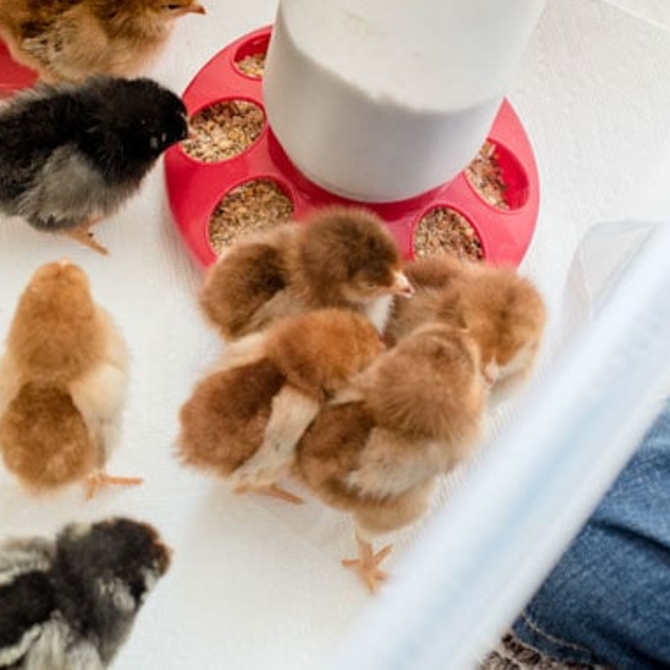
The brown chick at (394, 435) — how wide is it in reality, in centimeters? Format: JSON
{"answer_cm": 5.2}
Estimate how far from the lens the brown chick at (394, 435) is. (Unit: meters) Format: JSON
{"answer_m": 0.744}
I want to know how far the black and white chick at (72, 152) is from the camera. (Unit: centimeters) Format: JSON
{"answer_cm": 84.7}
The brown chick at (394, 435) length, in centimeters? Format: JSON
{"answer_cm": 9.8}
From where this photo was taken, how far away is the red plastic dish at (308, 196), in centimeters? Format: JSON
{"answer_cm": 88.8}
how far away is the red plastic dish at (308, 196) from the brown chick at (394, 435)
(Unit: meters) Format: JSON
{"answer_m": 0.173}
